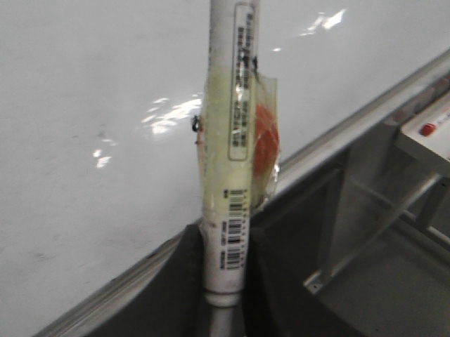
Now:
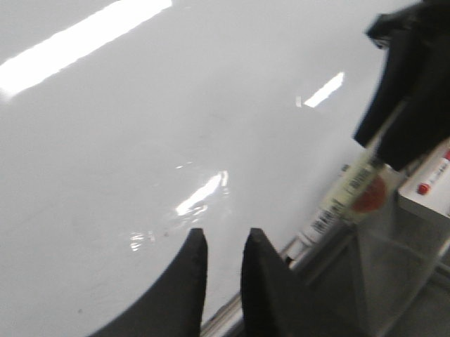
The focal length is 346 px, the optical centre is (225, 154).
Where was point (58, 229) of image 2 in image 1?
out of view
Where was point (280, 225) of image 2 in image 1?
hidden
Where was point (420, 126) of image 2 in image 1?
out of view
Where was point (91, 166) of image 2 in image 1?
out of view
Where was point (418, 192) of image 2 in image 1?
[420, 132]
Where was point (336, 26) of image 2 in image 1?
out of view
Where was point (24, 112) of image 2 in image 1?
out of view
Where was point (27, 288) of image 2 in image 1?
out of view
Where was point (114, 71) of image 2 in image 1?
out of view
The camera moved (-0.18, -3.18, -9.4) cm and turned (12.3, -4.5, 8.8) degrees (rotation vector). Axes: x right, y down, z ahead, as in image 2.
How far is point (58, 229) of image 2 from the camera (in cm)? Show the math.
In image 1: out of view, so can't triangulate
Depth ≈ 26.5 cm
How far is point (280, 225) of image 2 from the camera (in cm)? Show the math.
In image 1: hidden, so can't triangulate
Depth ≈ 32.1 cm
